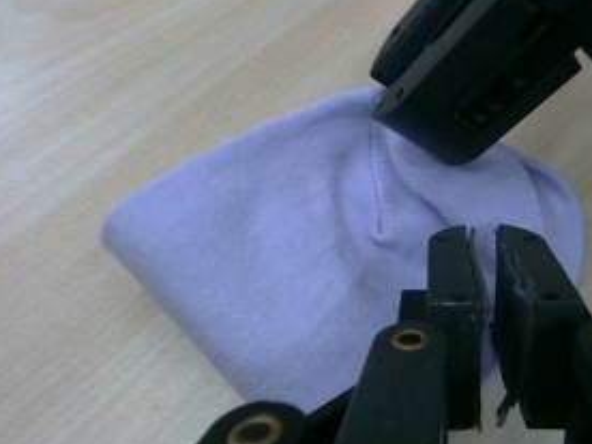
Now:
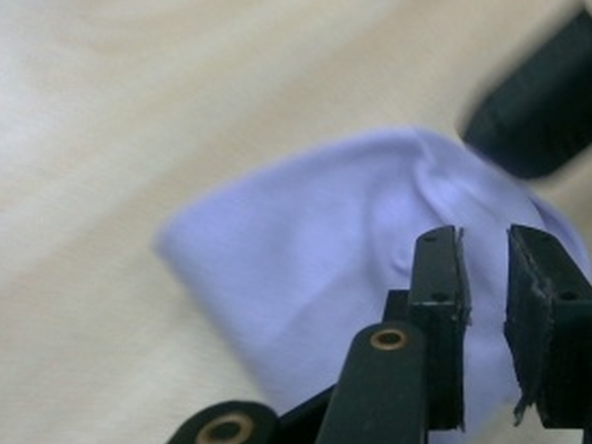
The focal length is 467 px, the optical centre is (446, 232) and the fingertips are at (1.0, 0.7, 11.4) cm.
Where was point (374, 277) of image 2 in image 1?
[348, 253]
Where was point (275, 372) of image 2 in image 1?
[245, 365]
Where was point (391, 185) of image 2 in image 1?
[360, 153]
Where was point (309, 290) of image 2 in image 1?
[275, 273]
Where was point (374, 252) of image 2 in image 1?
[347, 226]
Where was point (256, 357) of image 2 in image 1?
[224, 350]
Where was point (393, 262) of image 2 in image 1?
[371, 236]
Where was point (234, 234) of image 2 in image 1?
[188, 220]
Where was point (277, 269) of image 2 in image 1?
[239, 253]
